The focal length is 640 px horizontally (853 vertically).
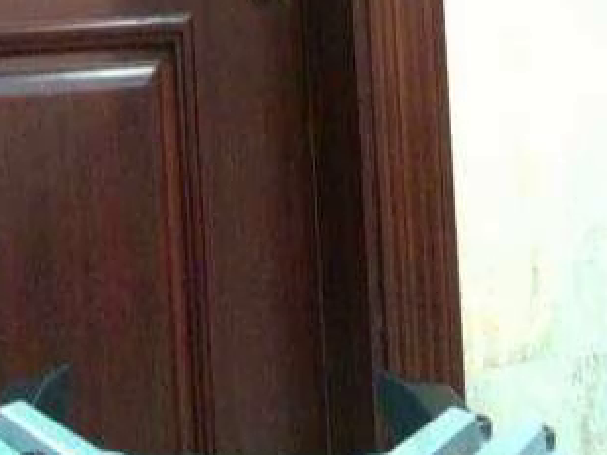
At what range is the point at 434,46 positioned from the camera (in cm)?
54.1

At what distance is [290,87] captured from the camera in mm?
619

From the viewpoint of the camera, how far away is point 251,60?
1.976ft

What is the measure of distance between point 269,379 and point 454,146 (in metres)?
0.233

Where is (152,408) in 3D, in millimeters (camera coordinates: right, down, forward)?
(-138, 124, 577)

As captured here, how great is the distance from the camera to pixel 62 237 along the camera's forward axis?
21.17 inches

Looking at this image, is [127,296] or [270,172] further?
[270,172]

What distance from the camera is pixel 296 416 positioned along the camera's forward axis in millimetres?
633

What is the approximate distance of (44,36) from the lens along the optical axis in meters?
0.524

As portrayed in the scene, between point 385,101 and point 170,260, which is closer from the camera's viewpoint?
point 385,101

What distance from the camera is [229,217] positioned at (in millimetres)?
599

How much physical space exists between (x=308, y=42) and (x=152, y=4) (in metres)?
0.150

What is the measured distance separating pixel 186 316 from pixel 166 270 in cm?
3.7

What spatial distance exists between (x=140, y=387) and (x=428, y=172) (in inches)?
11.33

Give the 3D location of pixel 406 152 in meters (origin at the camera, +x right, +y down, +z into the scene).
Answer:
(0.082, -0.047, 0.539)

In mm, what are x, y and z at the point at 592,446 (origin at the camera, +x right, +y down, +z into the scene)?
(259, 148, 646)

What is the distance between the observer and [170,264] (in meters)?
0.579

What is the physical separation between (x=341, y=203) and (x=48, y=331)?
27.4 cm

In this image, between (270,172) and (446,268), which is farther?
(270,172)

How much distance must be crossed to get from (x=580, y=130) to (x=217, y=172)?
1.100 feet

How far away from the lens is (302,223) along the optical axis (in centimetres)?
62.7
